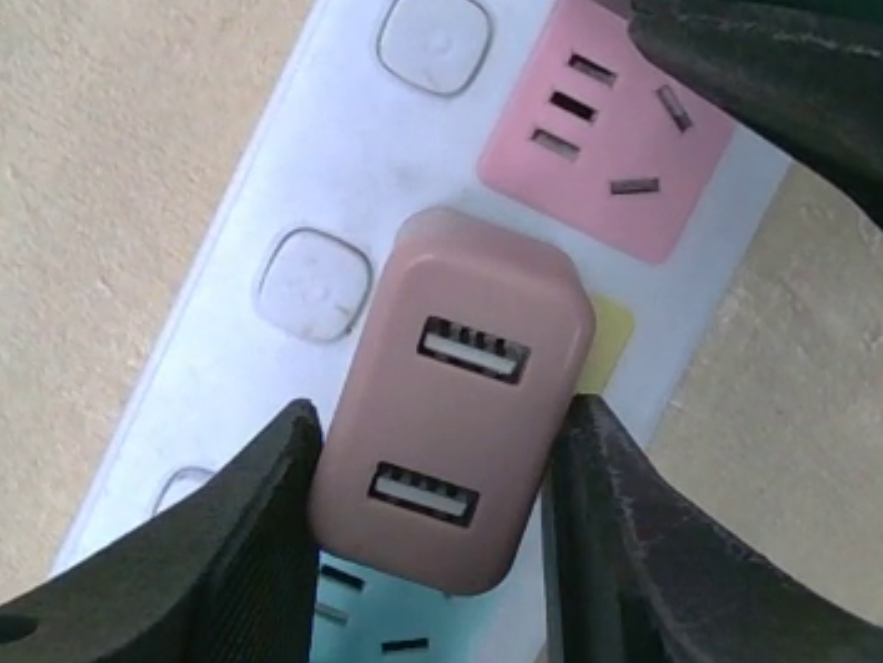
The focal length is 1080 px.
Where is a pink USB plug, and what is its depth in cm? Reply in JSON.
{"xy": [482, 322], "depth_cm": 12.2}
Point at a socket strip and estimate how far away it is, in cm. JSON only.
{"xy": [402, 73], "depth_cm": 15.7}
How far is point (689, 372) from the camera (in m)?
0.204
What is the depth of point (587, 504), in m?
0.110
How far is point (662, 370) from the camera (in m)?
0.167
